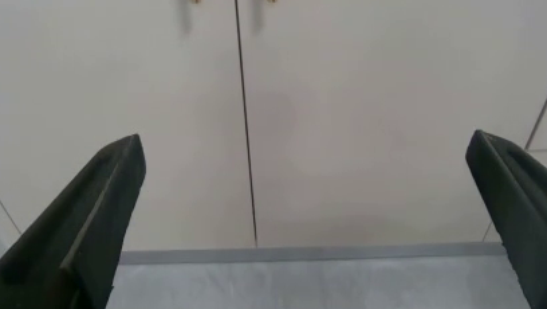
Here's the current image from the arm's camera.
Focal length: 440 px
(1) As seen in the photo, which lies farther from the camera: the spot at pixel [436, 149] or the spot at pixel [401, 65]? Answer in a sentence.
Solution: Out of the spot at pixel [436, 149] and the spot at pixel [401, 65], the one further from the camera is the spot at pixel [436, 149].
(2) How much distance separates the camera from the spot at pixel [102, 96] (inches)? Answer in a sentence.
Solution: Measured from the camera, the spot at pixel [102, 96] is 21.2 in away.
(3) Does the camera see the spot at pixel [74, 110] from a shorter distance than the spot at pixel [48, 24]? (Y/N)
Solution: N
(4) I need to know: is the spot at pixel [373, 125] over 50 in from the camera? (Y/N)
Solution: N
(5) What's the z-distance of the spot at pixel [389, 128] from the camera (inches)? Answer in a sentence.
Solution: The spot at pixel [389, 128] appears at a camera distance of 22.6 in.
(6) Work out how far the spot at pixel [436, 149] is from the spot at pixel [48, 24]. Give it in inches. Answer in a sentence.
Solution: The actual distance between the spot at pixel [436, 149] and the spot at pixel [48, 24] is close to 19.7 in.
